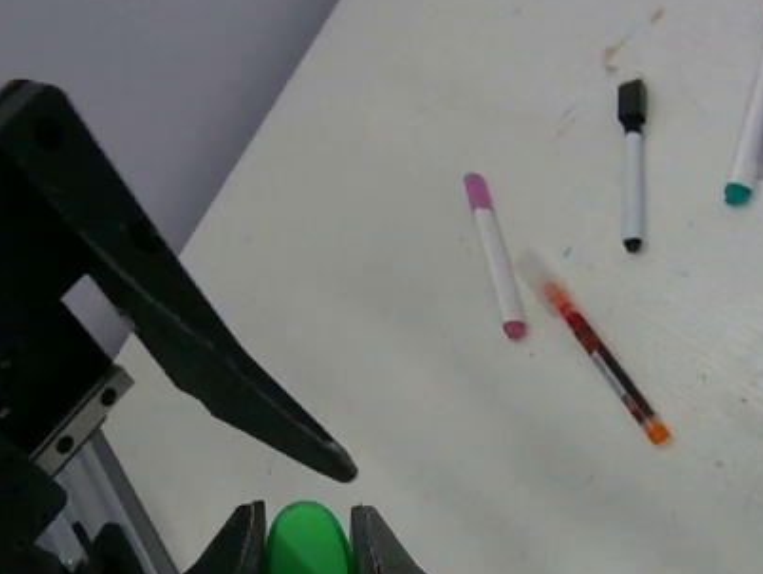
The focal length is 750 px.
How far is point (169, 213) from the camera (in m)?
0.724
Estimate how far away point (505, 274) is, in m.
0.448
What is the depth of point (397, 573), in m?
0.102
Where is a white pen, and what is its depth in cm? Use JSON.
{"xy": [477, 189], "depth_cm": 48.2}
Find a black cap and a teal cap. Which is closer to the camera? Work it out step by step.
Black cap: pixel (632, 94), depth ≈ 41.9 cm
Teal cap: pixel (308, 555), depth ≈ 12.6 cm
Compare the depths: 12.6 < 41.9
Closer: teal cap
